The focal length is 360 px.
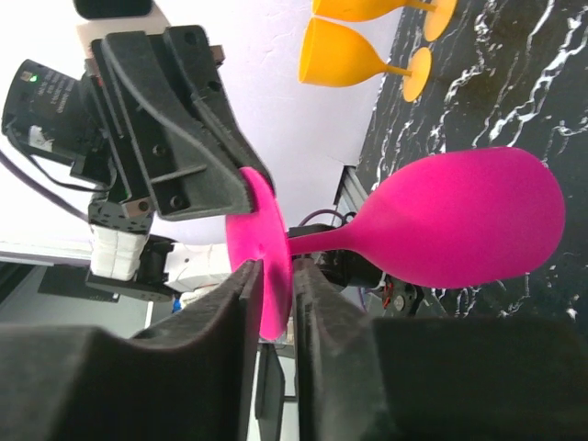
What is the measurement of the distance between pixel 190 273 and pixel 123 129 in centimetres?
34.1

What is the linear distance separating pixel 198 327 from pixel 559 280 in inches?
10.93

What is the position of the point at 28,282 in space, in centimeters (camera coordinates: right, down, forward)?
(-236.3, 52.0, 317.6)

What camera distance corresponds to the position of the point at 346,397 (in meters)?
0.041

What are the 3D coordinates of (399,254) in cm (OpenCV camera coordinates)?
(5.1, 1.5, 17.6)

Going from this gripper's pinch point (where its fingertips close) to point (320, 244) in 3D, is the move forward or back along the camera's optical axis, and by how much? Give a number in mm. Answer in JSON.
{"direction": "forward", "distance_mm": 26}

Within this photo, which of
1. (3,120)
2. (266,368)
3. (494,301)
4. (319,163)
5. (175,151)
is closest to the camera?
(175,151)

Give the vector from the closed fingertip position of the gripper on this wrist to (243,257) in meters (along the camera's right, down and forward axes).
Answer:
(-0.017, 0.000, 0.028)

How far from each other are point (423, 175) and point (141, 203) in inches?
6.16

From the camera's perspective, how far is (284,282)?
138 mm

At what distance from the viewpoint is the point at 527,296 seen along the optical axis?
0.921ft

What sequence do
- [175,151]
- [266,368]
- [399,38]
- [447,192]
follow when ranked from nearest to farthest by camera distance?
[447,192] → [175,151] → [399,38] → [266,368]

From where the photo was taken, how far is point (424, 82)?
489 millimetres

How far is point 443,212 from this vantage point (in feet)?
0.554

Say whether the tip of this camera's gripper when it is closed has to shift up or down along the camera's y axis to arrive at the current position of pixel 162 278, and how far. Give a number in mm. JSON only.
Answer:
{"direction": "down", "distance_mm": 63}

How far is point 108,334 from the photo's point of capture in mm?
32

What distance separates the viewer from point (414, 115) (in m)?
0.507

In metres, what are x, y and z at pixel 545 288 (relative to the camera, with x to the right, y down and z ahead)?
(0.187, 0.048, 0.266)

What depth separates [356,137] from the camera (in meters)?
0.736

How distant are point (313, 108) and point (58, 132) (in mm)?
525

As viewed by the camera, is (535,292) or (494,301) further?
(494,301)

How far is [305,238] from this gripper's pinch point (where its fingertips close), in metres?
0.029

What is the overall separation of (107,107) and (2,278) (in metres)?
3.688

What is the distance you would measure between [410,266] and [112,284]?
0.449m

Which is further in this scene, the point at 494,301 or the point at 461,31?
the point at 461,31

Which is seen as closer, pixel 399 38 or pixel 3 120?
pixel 3 120

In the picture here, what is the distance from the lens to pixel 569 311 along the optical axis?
0.246 m
